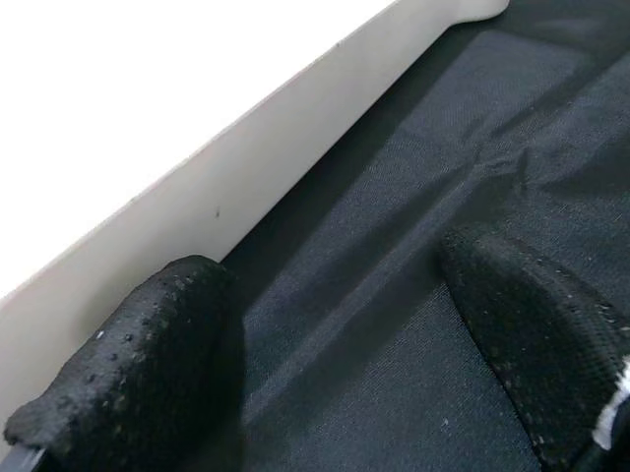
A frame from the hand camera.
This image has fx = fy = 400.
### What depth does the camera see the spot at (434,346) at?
about 9.3 cm

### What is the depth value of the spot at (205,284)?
about 8.0 cm

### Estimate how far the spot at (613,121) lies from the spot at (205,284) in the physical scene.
about 14.2 cm

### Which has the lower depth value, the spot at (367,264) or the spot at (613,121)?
the spot at (367,264)

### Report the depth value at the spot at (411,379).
about 8.9 cm

